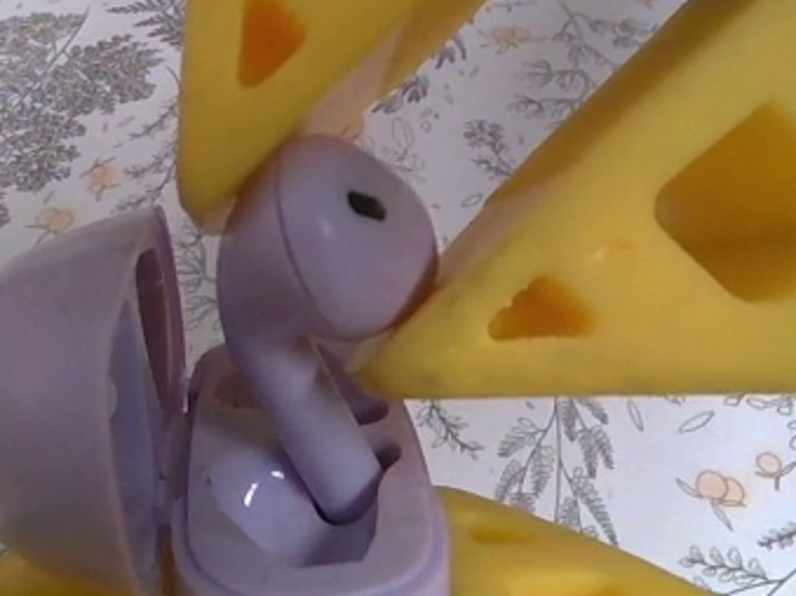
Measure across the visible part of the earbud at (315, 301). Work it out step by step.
True size ~ 2.3 cm
Edges: (279, 436), (357, 149)
Size in the image = sqrt((357 - 279)**2 + (436 - 149)**2) = 297 px
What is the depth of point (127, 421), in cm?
6.7
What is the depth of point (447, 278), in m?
0.063
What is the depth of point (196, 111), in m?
0.064
